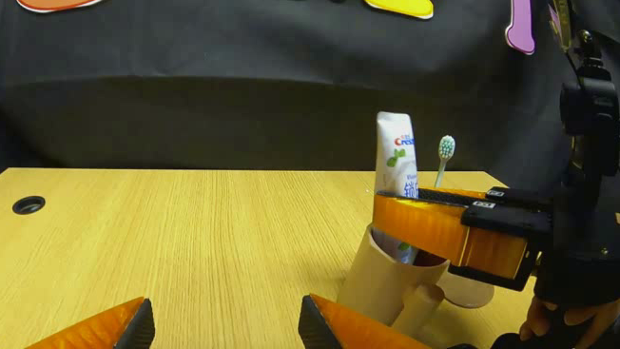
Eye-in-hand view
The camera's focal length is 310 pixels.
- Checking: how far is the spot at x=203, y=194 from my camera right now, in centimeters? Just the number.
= 43.8
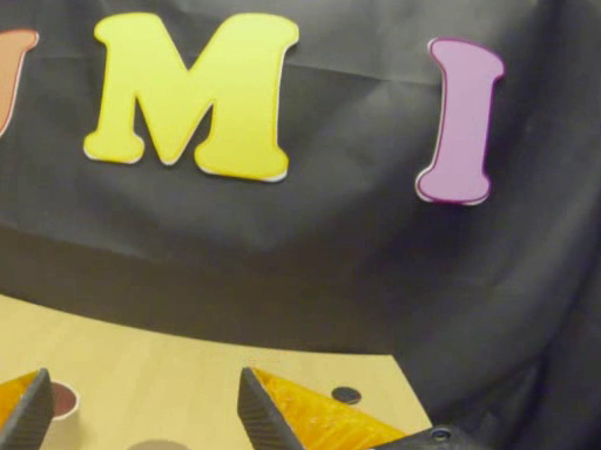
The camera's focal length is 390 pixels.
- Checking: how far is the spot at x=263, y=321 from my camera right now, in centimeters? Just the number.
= 56.7
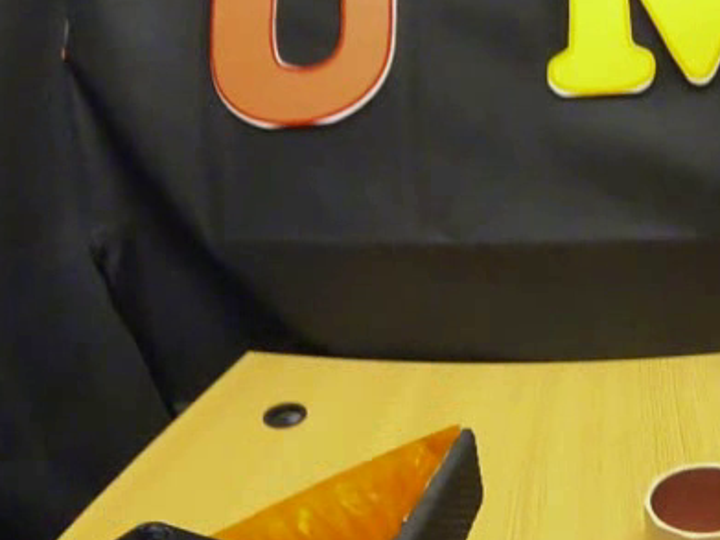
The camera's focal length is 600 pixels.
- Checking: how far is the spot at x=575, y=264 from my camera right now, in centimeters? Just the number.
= 59.6
